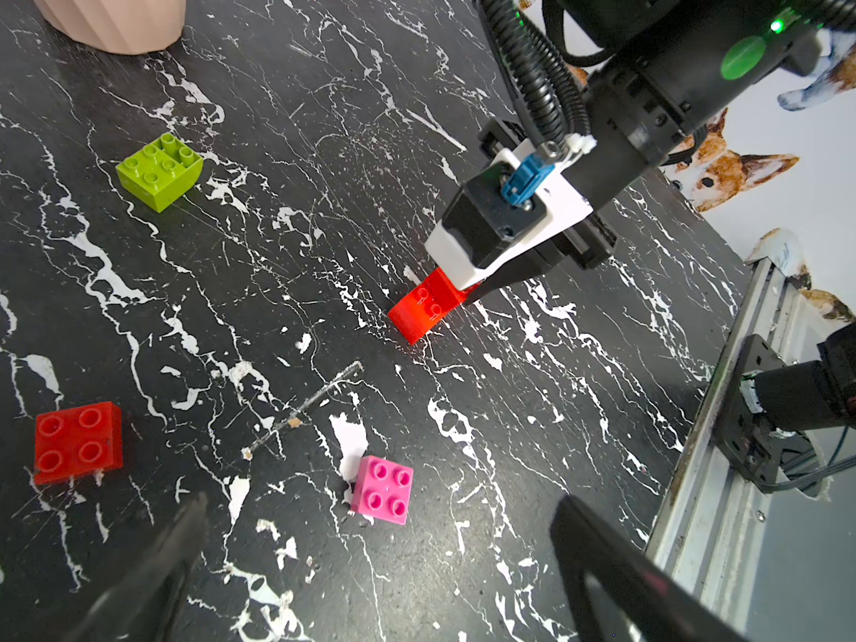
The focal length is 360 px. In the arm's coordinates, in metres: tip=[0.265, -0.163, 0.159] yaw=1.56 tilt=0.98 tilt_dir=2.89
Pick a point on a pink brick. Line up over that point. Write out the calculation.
Pink brick: pixel (382, 489)
Spot straight below the gripper: (298, 512)
Offset right in the image ≈ 0.048 m
Offset up in the image ≈ 0.013 m
Image right, in the arm's axes = (cos(yaw), sin(yaw)) = (cos(1.56), sin(1.56)) = (0.011, 1.000)
Image up, in the arm's axes = (-sin(yaw), cos(yaw)) = (-1.000, 0.011)
Move = offset right * image right + offset up * image up = 0.048 * (0.011, 1.000) + 0.013 * (-1.000, 0.011) = (-0.012, 0.048) m
Target = tip + move = (0.265, -0.163) + (-0.012, 0.048) = (0.253, -0.115) m
Distance to move = sqrt((-0.012)^2 + 0.048^2) = 0.049 m
Lined up already (within 0.02 m)? 0.049 >= 0.02, so no
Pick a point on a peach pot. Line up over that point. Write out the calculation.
Peach pot: pixel (114, 28)
Spot straight below the gripper: (298, 512)
Offset right in the image ≈ -0.179 m
Offset up in the image ≈ 0.313 m
Image right, in the arm's axes = (cos(yaw), sin(yaw)) = (cos(1.56), sin(1.56)) = (0.011, 1.000)
Image up, in the arm's axes = (-sin(yaw), cos(yaw)) = (-1.000, 0.011)
Move = offset right * image right + offset up * image up = -0.179 * (0.011, 1.000) + 0.313 * (-1.000, 0.011) = (-0.315, -0.176) m
Target = tip + move = (0.265, -0.163) + (-0.315, -0.176) = (-0.050, -0.339) m
Distance to move = sqrt((-0.315)^2 + (-0.176)^2) = 0.361 m
Lined up already (within 0.02 m)? 0.361 >= 0.02, so no
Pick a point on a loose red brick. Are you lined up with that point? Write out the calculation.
Loose red brick: pixel (77, 441)
Spot straight below the gripper: (298, 512)
Offset right in the image ≈ -0.117 m
Offset up in the image ≈ 0.031 m
Image right, in the arm's axes = (cos(yaw), sin(yaw)) = (cos(1.56), sin(1.56)) = (0.011, 1.000)
Image up, in the arm's axes = (-sin(yaw), cos(yaw)) = (-1.000, 0.011)
Move = offset right * image right + offset up * image up = -0.117 * (0.011, 1.000) + 0.031 * (-1.000, 0.011) = (-0.032, -0.117) m
Target = tip + move = (0.265, -0.163) + (-0.032, -0.117) = (0.233, -0.280) m
Distance to move = sqrt((-0.032)^2 + (-0.117)^2) = 0.121 m
Lined up (within 0.02 m)? 0.121 >= 0.02, so no
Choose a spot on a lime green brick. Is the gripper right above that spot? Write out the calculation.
Lime green brick: pixel (157, 170)
Spot straight below the gripper: (298, 512)
Offset right in the image ≈ -0.122 m
Offset up in the image ≈ 0.202 m
Image right, in the arm's axes = (cos(yaw), sin(yaw)) = (cos(1.56), sin(1.56)) = (0.011, 1.000)
Image up, in the arm's axes = (-sin(yaw), cos(yaw)) = (-1.000, 0.011)
Move = offset right * image right + offset up * image up = -0.122 * (0.011, 1.000) + 0.202 * (-1.000, 0.011) = (-0.203, -0.120) m
Target = tip + move = (0.265, -0.163) + (-0.203, -0.120) = (0.062, -0.283) m
Distance to move = sqrt((-0.203)^2 + (-0.120)^2) = 0.236 m
Lined up (within 0.02 m)? 0.236 >= 0.02, so no
